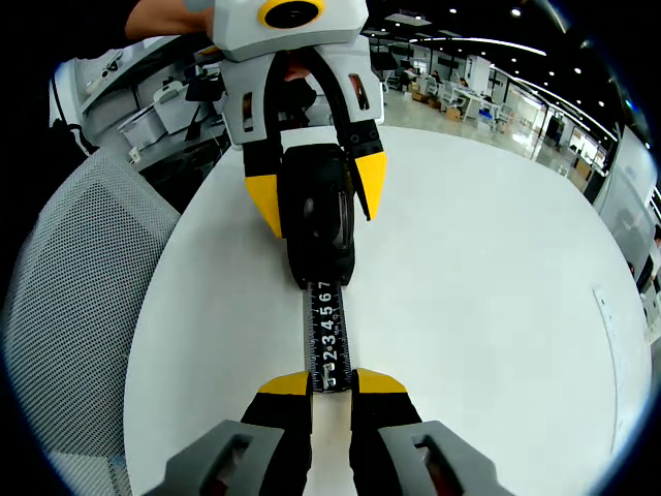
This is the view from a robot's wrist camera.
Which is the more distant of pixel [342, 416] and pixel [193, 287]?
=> pixel [193, 287]
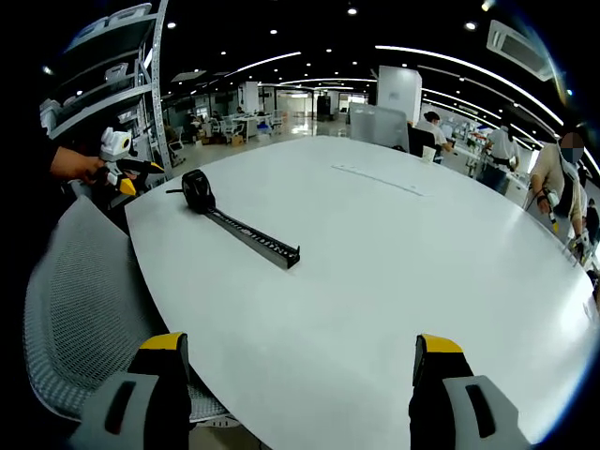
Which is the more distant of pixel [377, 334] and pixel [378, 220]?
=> pixel [378, 220]
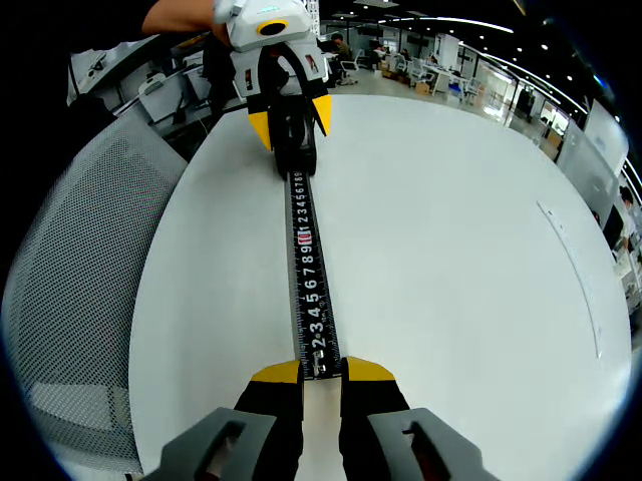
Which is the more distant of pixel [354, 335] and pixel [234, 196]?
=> pixel [234, 196]
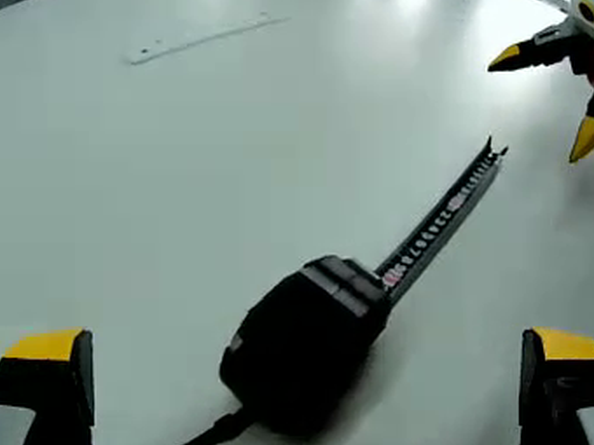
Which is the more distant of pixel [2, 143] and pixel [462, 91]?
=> pixel [462, 91]
